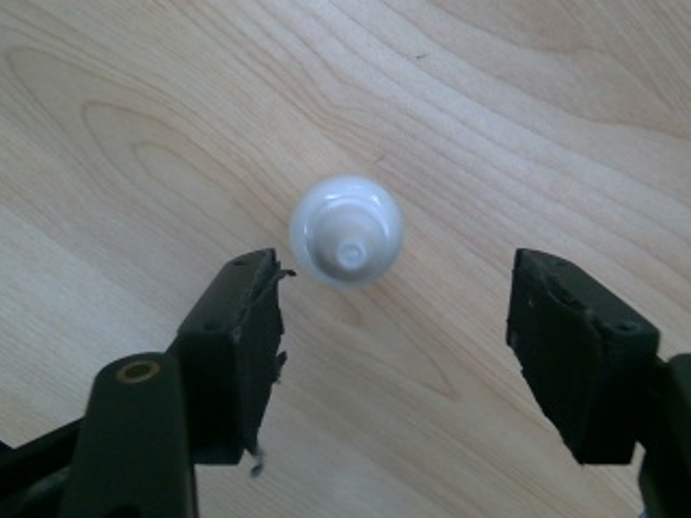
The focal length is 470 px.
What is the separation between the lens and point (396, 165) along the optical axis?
16.9cm

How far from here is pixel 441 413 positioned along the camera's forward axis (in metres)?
0.18

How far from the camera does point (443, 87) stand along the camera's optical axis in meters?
0.17

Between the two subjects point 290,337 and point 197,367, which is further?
point 290,337

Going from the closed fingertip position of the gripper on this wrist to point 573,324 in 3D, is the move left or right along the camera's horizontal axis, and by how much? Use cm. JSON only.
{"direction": "right", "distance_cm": 2.5}

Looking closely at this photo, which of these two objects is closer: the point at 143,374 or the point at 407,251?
the point at 143,374

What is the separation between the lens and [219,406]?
72 mm

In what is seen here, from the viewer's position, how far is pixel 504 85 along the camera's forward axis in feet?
0.54

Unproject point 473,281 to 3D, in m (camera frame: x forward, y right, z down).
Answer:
(0.177, 0.049, 0.009)

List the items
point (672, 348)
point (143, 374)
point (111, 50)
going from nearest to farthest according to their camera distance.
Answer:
1. point (143, 374)
2. point (111, 50)
3. point (672, 348)

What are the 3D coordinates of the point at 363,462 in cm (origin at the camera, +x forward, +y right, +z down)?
(18.8, 0.8, 8.2)

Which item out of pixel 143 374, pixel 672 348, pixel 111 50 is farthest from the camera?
pixel 672 348

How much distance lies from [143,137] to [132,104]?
11 mm

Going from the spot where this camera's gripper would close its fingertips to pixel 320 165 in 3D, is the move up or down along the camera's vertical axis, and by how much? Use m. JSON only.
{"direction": "up", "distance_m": 0.040}

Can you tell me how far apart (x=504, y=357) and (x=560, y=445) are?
0.152 feet

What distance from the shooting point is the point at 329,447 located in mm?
187

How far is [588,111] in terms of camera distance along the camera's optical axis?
0.546ft

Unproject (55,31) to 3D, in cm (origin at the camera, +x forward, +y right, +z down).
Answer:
(16.0, -9.8, -7.7)

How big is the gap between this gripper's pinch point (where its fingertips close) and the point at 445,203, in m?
0.07

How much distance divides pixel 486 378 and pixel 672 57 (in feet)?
0.45

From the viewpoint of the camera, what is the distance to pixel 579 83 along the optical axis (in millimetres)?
165

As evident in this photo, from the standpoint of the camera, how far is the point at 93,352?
0.588ft

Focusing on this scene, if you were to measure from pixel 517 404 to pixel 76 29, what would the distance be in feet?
0.69

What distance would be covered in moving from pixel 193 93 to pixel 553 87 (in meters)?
0.13

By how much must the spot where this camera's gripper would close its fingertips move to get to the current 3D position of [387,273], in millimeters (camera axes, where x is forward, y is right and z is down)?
(64, 4, -1)

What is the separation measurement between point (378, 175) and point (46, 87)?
4.67 inches

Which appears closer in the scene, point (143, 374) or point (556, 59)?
point (143, 374)
